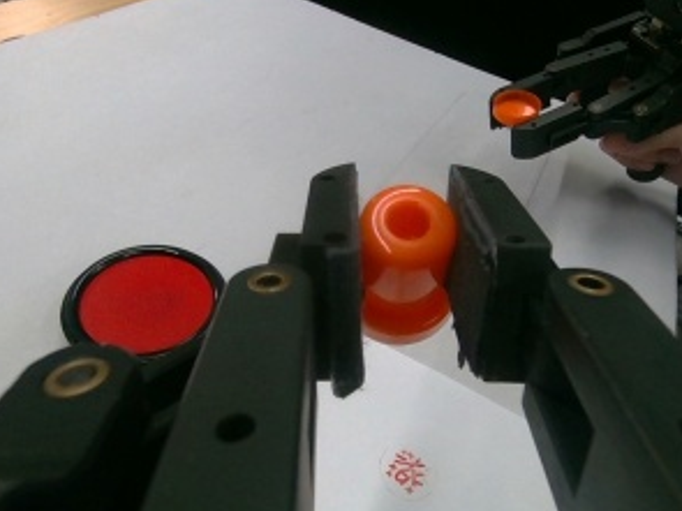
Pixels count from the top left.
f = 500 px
> From where the camera sits, does the point at (569, 452) lie nearer than the point at (125, 347)?
Yes.
> Work out how far the point at (463, 470) is from the camera's viewpoint. (in centimeters) No need to be exact.
21 cm.
> depth of the point at (597, 151)
(in centimeters) No need to be exact.
42 cm.
> Judging by depth only, is the point at (91, 290) nearer to the viewer than the point at (389, 123)?
Yes.
> Does the point at (98, 21) fall at a range of less than 28 cm from the camera?
No.
